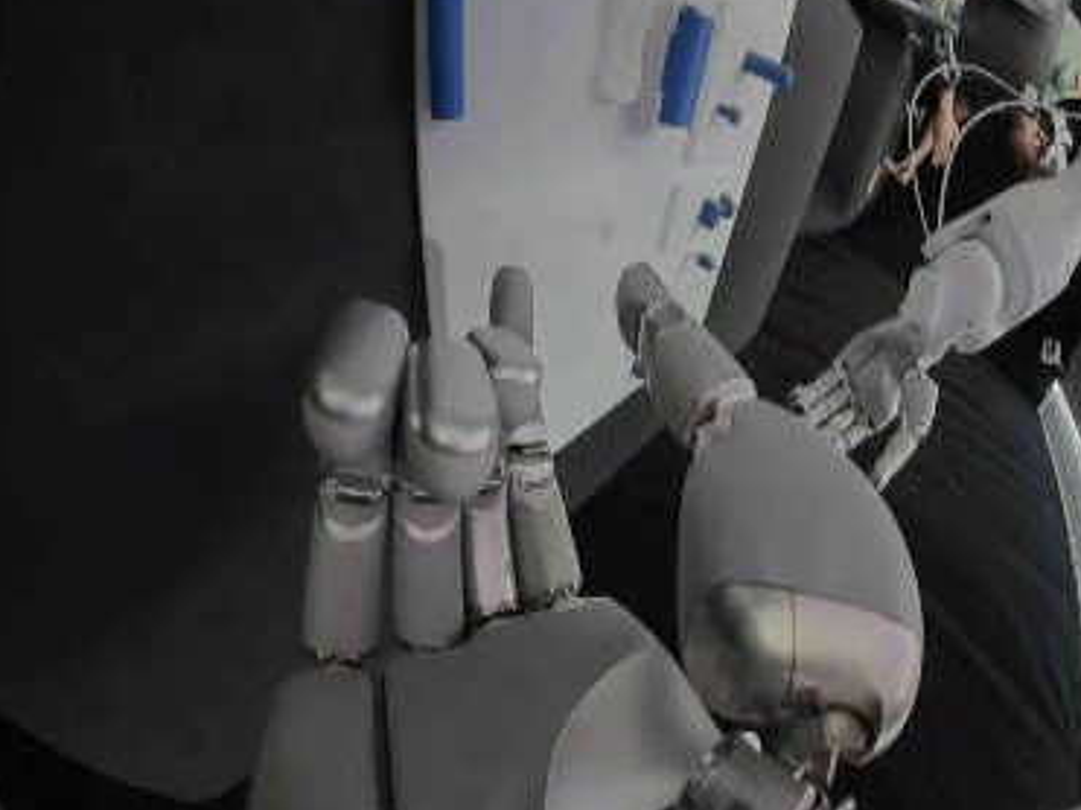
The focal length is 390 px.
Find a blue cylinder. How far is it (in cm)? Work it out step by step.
Pixel: (689, 45)
Edge pixels: (673, 122), (695, 11)
Size in pixels = sqrt((695 - 673)^2 + (122 - 11)^2) = 113 px
Physical size ≈ 5.6 cm
Distance = focal length * physical size / size in pixels = 390 * 5.6 / 113 = 19.3 cm
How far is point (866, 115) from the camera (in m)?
1.043
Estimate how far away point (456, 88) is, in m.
0.130
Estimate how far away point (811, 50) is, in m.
0.376
